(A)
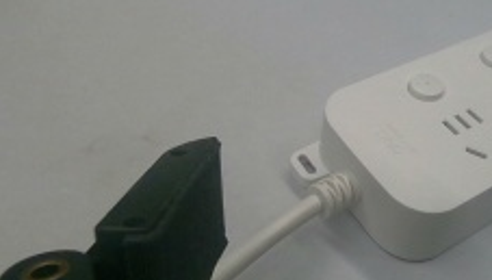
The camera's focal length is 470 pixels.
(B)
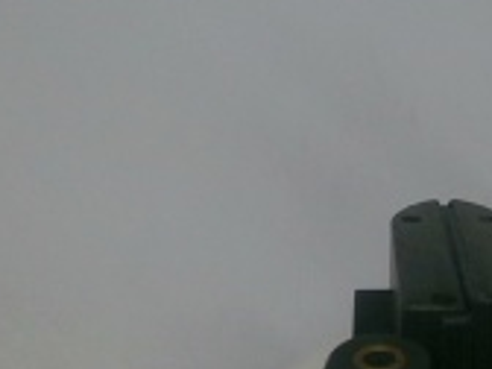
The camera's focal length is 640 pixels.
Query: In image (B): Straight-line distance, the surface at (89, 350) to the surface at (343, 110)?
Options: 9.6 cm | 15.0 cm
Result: 9.6 cm
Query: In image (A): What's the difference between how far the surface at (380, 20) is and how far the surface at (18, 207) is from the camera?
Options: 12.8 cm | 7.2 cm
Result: 7.2 cm
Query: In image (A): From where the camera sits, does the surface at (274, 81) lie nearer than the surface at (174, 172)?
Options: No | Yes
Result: No
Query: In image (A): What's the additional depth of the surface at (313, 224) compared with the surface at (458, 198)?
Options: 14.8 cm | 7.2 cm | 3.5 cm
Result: 3.5 cm
